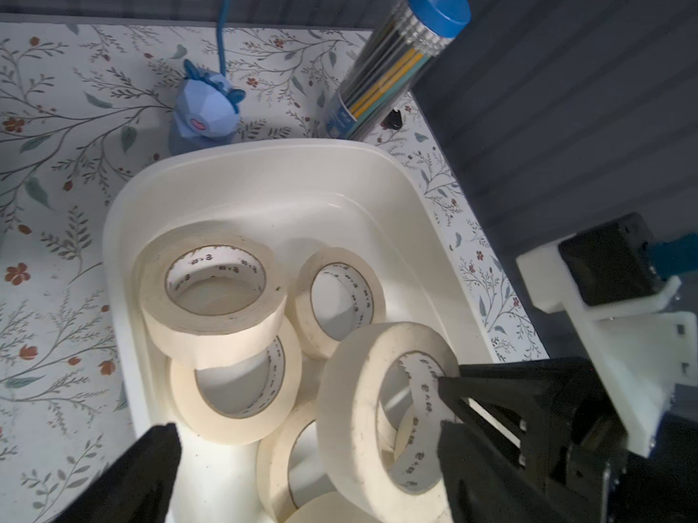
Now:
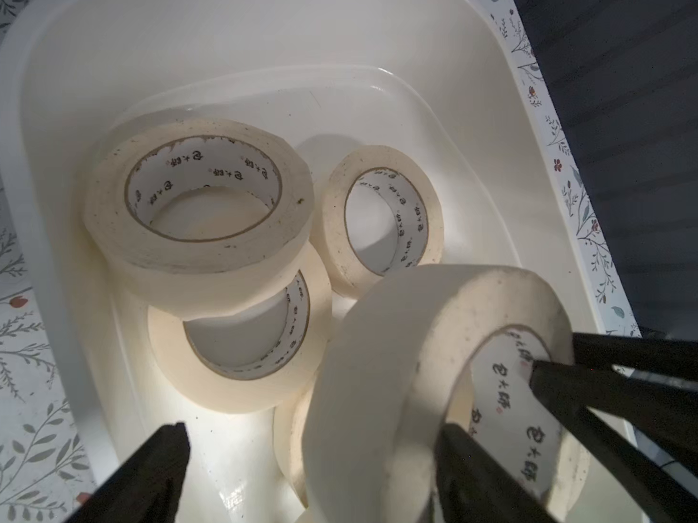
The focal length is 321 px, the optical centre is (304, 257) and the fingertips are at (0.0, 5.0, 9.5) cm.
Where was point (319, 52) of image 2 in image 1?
[293, 186]
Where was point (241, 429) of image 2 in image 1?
[232, 464]
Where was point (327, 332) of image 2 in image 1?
[298, 384]
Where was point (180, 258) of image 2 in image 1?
[201, 325]
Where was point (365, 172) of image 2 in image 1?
[326, 266]
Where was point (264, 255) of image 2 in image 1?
[254, 323]
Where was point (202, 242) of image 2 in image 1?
[214, 316]
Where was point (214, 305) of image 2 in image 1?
[220, 358]
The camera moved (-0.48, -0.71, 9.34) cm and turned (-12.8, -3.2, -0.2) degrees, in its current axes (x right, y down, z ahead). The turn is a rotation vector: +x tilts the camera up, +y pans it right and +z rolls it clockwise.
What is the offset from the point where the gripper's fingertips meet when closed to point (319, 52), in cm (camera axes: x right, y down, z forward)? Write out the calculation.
Match in image 1: (293, 186)
Lens distortion: small, but non-square pixels can throw off triangulation
Estimated depth ≈ 25.7 cm
Right of the camera ≈ 1.2 cm
Down from the camera ≈ -15.5 cm
From the fingertips = (right, down, depth) − fingertips = (1.2, -15.5, 25.7) − (0.0, 5.0, 9.5) = (1.2, -20.5, 16.2) cm
Would closing now pinch that exact spot? no
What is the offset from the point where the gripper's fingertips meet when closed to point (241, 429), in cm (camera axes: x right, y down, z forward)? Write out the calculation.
Match in image 1: (232, 464)
Lens distortion: small, but non-square pixels can throw off triangulation
Estimated depth ≈ 22.5 cm
Right of the camera ≈ -4.4 cm
Down from the camera ≈ 11.3 cm
From the fingertips = (right, down, depth) − fingertips = (-4.4, 11.3, 22.5) − (0.0, 5.0, 9.5) = (-4.4, 6.3, 13.0) cm
Would closing now pinch that exact spot? no
